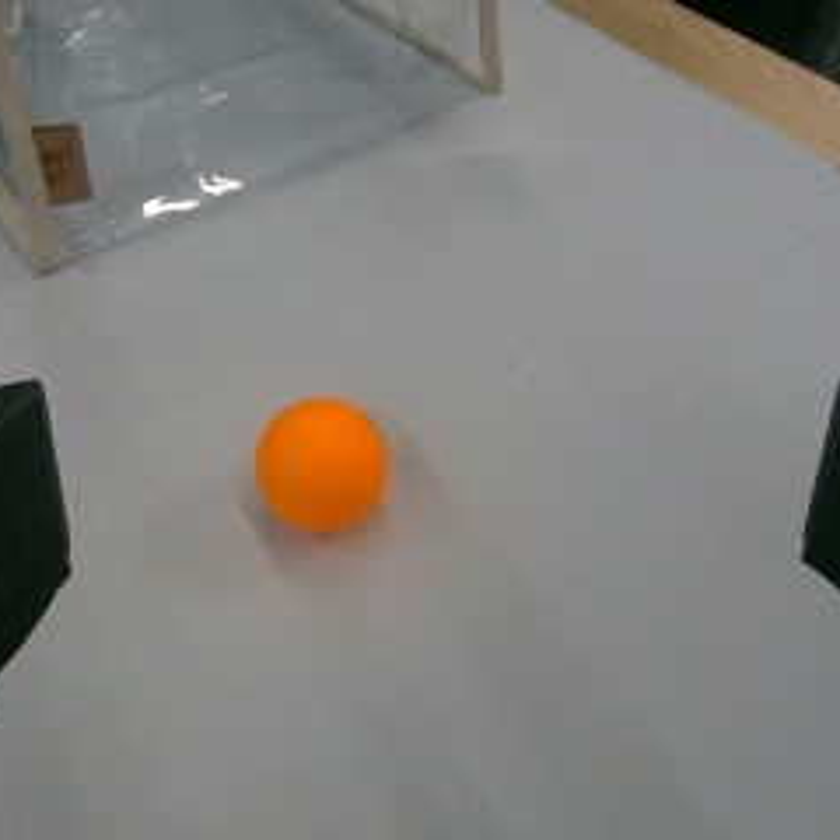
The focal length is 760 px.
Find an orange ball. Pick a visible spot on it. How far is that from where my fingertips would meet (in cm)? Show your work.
Where the fingertips would meet: at (440, 464), depth ~ 11.2 cm
Orange ball: at (323, 446), depth ~ 21.6 cm
Ahead = object depth - fingertip depth = 21.6 - 11.2 = 10.4 cm
Right of the fingertips ~ -2.5 cm
Down from the fingertips ~ 0.1 cm
Distance = sqrt(ahead**2 + right**2 + down**2) = sqrt(10.4**2 + (-2.5)**2 + 0.1**2) = 10.7 cm
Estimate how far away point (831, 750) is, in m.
0.195
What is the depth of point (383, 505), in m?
0.244
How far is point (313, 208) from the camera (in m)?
0.340
